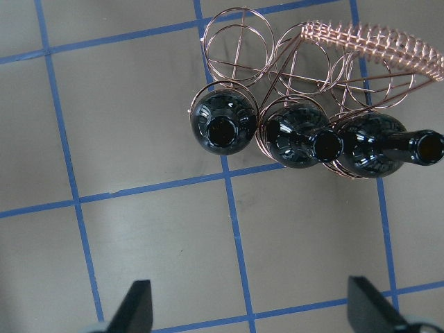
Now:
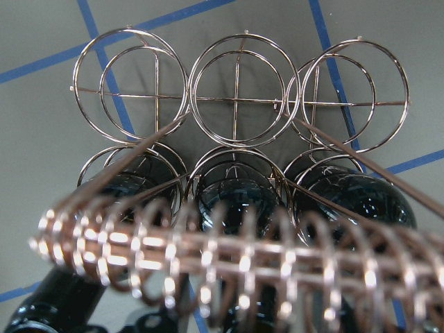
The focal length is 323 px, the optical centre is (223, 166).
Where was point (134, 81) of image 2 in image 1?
[221, 52]
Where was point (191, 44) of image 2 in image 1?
[265, 32]
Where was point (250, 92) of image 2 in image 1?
[301, 72]
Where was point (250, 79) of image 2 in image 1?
[303, 63]
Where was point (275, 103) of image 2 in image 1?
[318, 82]
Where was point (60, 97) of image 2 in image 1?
[166, 56]
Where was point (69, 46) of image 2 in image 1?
[180, 21]
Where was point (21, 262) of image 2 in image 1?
[113, 173]
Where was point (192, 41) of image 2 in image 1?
[266, 31]
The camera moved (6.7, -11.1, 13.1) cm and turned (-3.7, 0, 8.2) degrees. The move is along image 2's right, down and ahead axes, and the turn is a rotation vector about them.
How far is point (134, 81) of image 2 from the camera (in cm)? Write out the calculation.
In image 1: (221, 52)
Lens distortion: small
Corrected for the turn = (221, 52) rotated by (3.7, 0, -8.2) degrees = (203, 30)
Shift in x = 203 - 134 = 69 px
Pixels from centre = 203 - 223 = -20 px
Depth = (focal length * move right - pixels from centre * move ahead) / shift = (323 * 6.7 - (-20) * 13.1) / 69 = (2164.1 - (-262)) / 69 = 2426.1 / 69 = 35.2 cm
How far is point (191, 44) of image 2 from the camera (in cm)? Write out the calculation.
In image 1: (265, 32)
Lens distortion: small
Corrected for the turn = (265, 32) rotated by (3.7, 0, -8.2) degrees = (245, 2)
Shift in x = 245 - 191 = 54 px
Pixels from centre = 245 - 223 = 22 px
Depth = (focal length * move right - pixels from centre * move ahead) / shift = (323 * 6.7 - 22 * 13.1) / 54 = (2164.1 - 288.2) / 54 = 1875.9 / 54 = 34.7 cm
